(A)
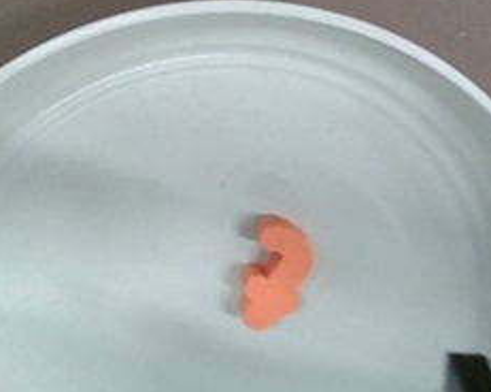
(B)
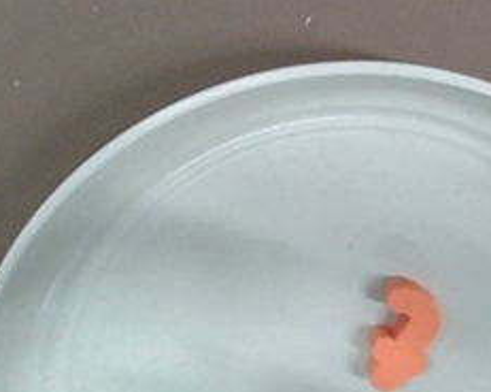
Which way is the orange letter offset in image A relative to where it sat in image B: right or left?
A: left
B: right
A: left
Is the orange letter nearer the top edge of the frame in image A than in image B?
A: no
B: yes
B: yes
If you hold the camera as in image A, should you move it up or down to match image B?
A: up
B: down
A: up
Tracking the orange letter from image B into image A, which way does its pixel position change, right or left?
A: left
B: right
A: left
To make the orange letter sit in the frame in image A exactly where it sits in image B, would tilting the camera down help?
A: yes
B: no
B: no
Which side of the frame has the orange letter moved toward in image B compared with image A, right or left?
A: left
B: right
B: right
